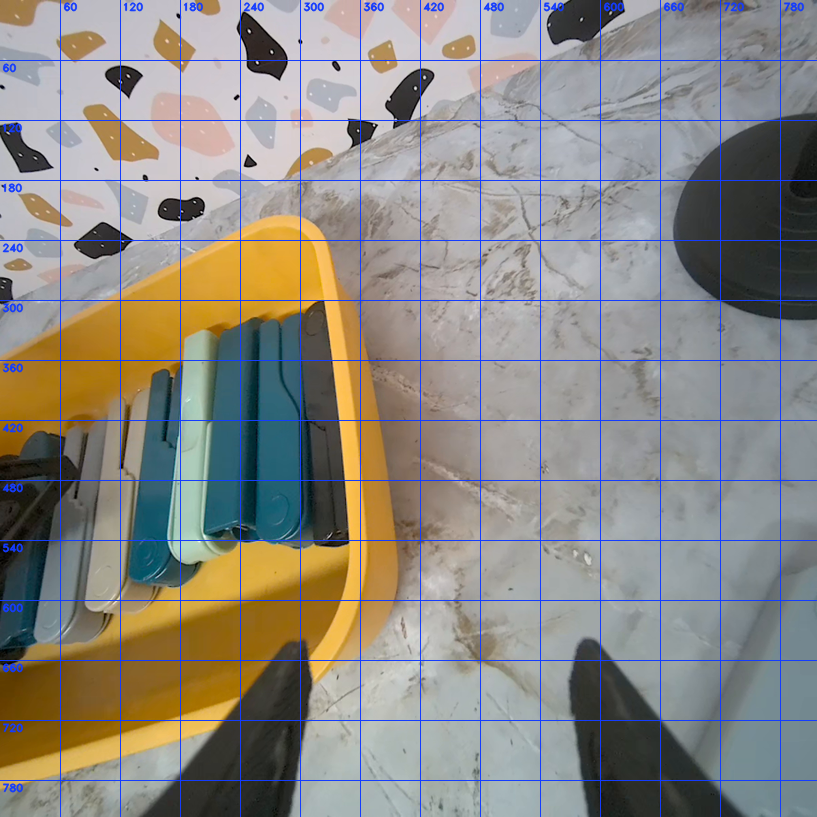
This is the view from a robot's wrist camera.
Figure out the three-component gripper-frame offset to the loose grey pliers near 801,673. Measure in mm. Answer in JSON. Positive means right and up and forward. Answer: {"right_mm": 125, "up_mm": -61, "forward_mm": 42}
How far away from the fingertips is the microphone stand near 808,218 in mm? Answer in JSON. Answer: {"estimate_mm": 259}
